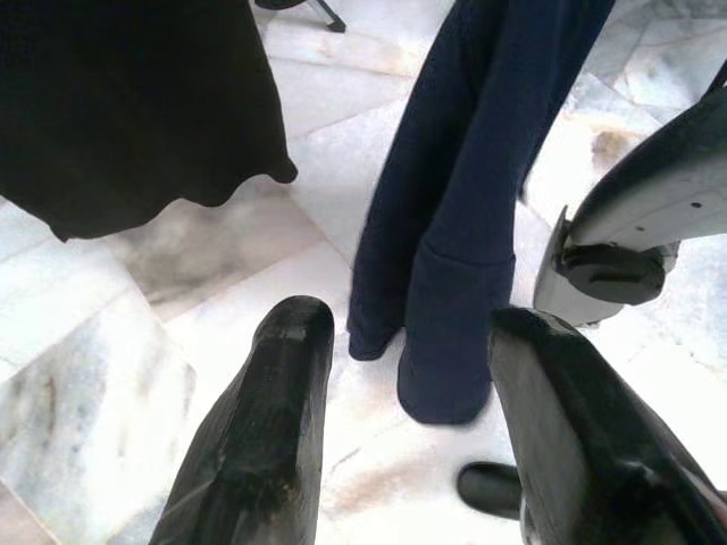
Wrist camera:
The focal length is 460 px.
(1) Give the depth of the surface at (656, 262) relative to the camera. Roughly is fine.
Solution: 35 cm.
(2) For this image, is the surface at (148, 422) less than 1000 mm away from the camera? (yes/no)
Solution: Yes.
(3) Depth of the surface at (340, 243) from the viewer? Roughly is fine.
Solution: 84 cm.
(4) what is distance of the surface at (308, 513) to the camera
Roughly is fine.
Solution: 6 cm.
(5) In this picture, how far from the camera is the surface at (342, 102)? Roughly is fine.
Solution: 94 cm.
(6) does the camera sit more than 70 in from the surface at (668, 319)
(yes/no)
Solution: No.
